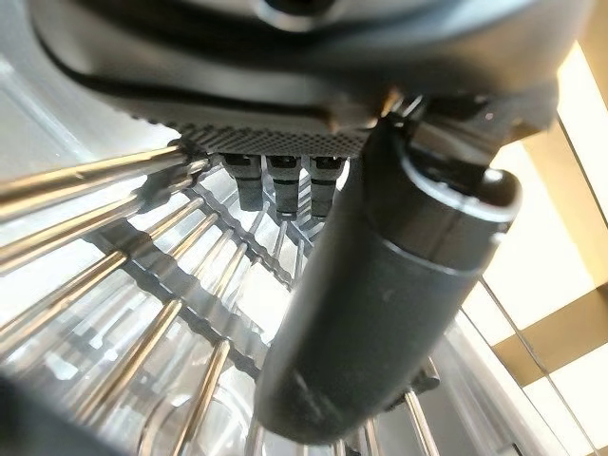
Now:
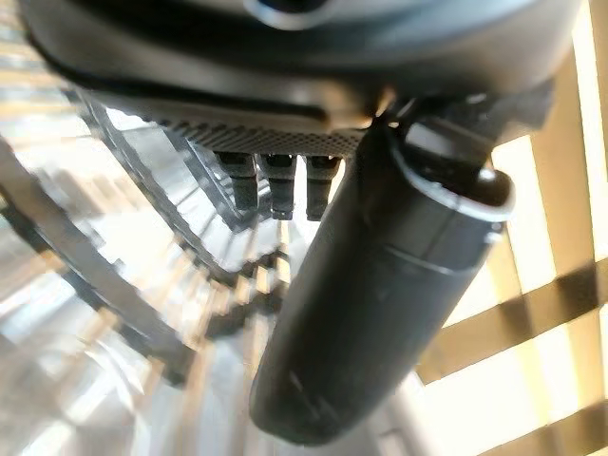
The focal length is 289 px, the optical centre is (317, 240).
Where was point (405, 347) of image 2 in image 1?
on the gripper
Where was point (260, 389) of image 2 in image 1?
on the gripper
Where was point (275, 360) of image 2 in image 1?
on the gripper
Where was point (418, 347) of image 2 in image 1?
on the gripper
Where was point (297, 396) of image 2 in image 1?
on the gripper
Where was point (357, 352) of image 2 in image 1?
on the gripper
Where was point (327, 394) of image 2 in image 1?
on the gripper
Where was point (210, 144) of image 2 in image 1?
on the gripper
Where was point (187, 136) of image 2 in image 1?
on the gripper
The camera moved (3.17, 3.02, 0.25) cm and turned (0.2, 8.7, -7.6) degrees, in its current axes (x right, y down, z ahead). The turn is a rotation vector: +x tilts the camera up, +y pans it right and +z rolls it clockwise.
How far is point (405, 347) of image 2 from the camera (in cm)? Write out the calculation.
In image 1: it moves with the camera, so can't triangulate
Depth ≈ 6.1 cm
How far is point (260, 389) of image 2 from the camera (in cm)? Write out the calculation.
In image 1: it moves with the camera, so can't triangulate
Depth ≈ 8.2 cm
